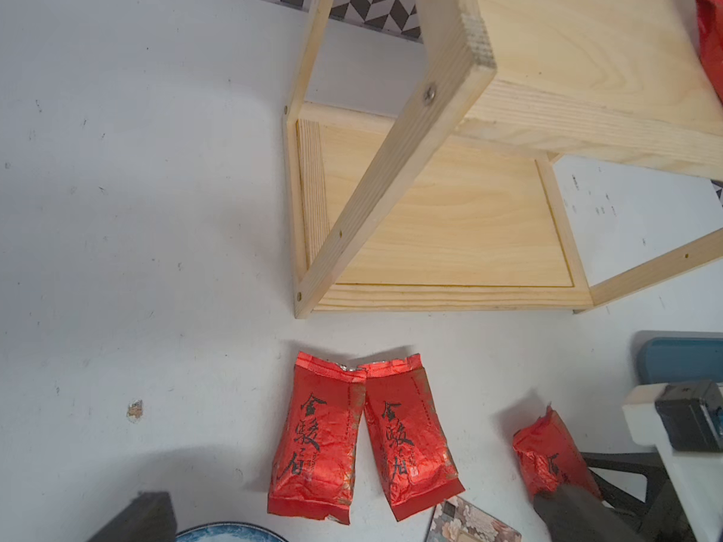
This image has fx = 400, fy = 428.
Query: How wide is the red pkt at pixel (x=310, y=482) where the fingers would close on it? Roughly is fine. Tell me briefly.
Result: The red pkt at pixel (x=310, y=482) measures 5 centimetres across.
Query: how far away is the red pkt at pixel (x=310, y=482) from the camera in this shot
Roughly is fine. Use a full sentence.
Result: The estimated depth of the red pkt at pixel (x=310, y=482) from the camera is 26 centimetres.
